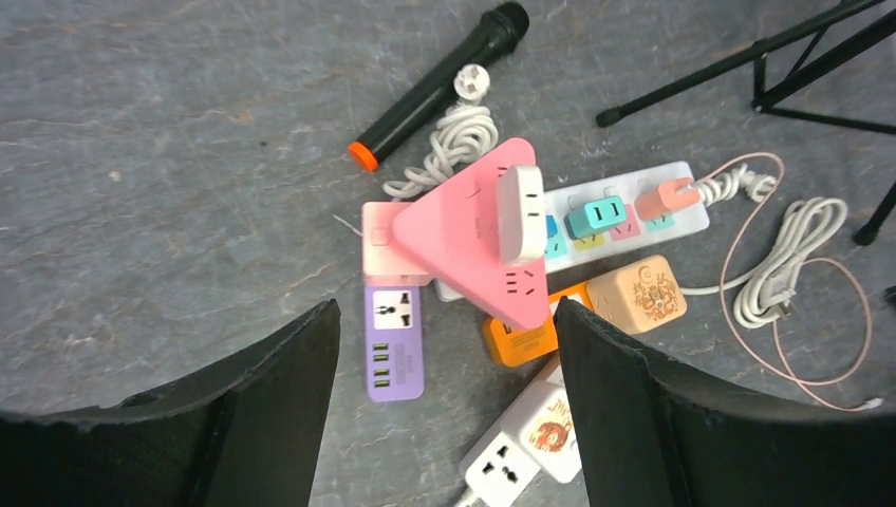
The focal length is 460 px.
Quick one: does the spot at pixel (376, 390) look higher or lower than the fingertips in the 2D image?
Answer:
lower
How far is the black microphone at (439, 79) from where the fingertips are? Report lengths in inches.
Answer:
14.1
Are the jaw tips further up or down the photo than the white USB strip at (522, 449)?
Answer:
up
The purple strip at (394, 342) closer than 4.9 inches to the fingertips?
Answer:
no
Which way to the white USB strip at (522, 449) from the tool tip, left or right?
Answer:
right
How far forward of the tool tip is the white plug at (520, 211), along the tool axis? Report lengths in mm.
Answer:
127
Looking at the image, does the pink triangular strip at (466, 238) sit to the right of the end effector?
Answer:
yes
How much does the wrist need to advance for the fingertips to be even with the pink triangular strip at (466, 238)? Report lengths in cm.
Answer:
14.5
